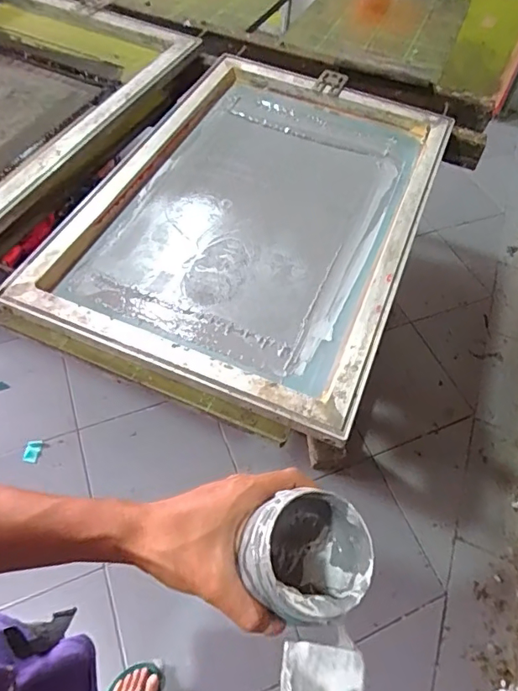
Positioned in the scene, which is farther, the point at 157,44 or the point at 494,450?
the point at 494,450

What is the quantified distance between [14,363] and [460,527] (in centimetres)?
146.2

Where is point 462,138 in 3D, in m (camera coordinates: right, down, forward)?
(0.364, -0.371, 0.852)

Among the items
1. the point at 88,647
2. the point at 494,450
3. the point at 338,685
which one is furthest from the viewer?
the point at 494,450

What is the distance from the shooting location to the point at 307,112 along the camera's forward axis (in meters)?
0.908

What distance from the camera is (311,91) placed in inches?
35.95

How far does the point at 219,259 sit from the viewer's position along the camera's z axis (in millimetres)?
718

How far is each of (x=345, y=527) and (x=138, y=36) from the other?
104.4cm

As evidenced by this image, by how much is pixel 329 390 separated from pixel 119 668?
1021mm

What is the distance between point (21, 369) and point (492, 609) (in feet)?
5.050

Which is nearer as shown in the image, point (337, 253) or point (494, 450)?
point (337, 253)

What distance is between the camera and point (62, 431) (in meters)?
1.560

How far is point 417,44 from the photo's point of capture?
1.168m

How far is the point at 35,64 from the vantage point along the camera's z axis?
3.041ft

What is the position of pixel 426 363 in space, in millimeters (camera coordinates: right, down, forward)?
(599, 57, 1772)

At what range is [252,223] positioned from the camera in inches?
30.04

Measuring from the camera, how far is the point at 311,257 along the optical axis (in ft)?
2.385

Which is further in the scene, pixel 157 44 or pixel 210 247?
pixel 157 44

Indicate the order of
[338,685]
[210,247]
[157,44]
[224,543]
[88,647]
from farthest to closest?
[157,44] → [210,247] → [88,647] → [224,543] → [338,685]

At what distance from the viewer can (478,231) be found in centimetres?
221.7

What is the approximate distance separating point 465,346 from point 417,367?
223 millimetres

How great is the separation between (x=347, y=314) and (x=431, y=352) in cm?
124.0

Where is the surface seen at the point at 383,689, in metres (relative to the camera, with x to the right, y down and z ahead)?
(0.301, 0.818, 1.260)
